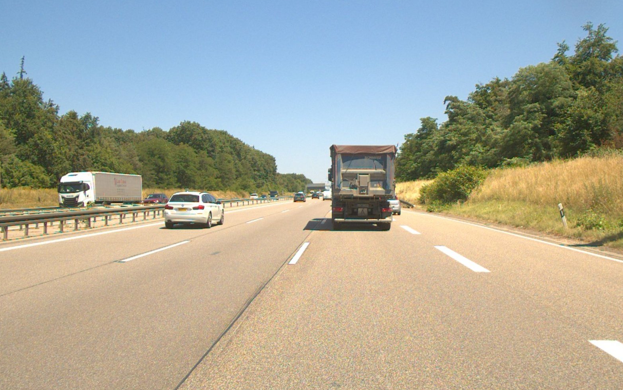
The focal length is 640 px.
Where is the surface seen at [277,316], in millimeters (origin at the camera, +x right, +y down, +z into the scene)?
(-426, 1446, 8051)

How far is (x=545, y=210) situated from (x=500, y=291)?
21.1 metres

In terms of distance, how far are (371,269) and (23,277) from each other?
653cm

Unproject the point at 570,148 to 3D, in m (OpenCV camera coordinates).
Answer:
(20.36, -3.48, 49.92)

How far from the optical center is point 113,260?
48.4 feet

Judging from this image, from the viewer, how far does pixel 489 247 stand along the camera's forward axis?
59.4 feet

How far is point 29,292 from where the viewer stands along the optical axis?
10.1 metres

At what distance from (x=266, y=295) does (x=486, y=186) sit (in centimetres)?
3887

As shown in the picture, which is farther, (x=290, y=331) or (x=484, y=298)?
(x=484, y=298)

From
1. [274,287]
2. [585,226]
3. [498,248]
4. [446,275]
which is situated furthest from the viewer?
[585,226]

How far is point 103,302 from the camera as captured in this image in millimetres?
9124

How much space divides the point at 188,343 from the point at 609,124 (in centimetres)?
4712

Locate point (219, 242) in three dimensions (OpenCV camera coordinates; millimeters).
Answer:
(-2833, 1387, 19757)

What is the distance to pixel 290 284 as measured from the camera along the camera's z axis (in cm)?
1090

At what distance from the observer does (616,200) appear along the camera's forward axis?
22.9 metres

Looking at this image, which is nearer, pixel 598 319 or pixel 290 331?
pixel 290 331

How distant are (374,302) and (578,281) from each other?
430 cm

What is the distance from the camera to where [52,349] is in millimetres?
6393

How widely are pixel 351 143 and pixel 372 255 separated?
12434 mm

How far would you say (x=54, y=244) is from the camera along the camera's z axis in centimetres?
1910

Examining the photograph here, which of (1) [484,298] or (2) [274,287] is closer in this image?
(1) [484,298]

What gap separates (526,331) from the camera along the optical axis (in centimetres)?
723

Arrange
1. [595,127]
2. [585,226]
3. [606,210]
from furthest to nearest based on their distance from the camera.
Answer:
[595,127]
[606,210]
[585,226]
